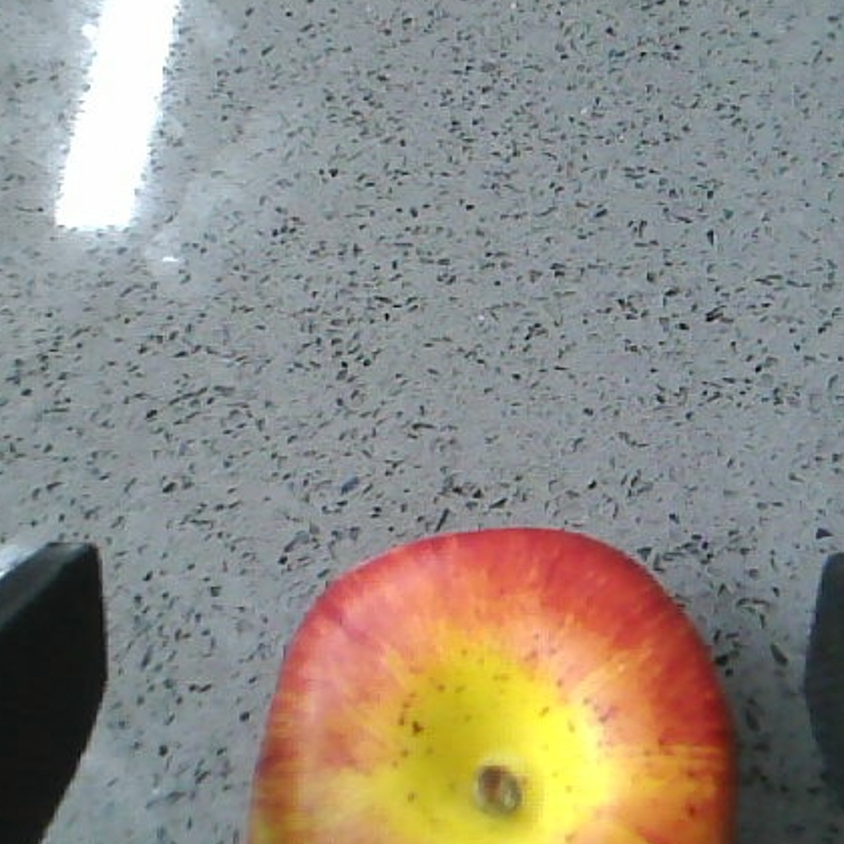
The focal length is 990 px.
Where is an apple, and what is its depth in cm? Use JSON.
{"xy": [497, 714], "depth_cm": 12.6}
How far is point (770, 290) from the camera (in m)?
0.23
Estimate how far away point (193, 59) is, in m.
0.27
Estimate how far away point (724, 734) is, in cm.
12.6
